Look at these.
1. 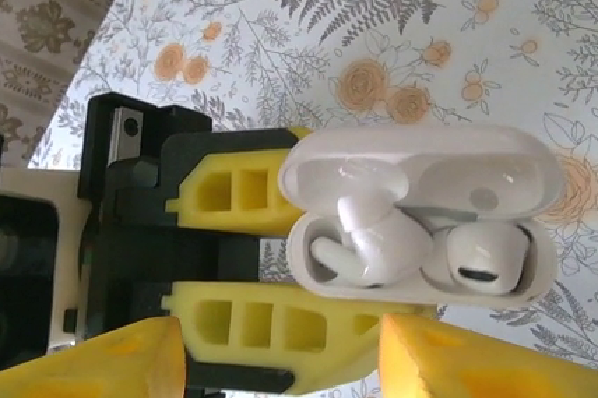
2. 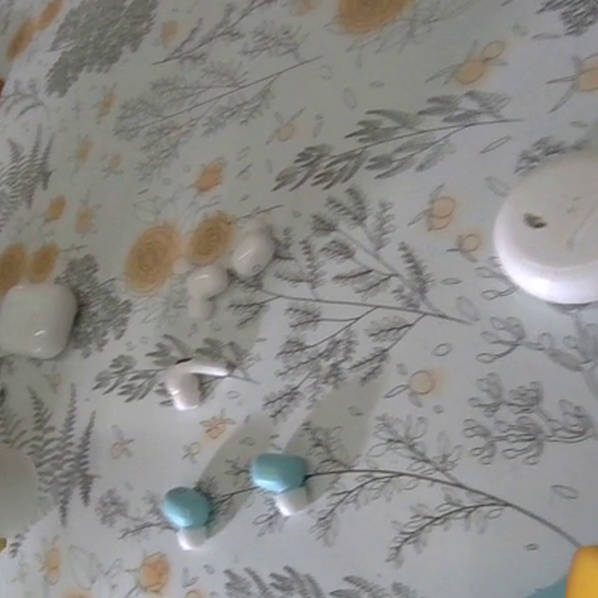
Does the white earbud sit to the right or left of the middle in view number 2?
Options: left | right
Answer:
left
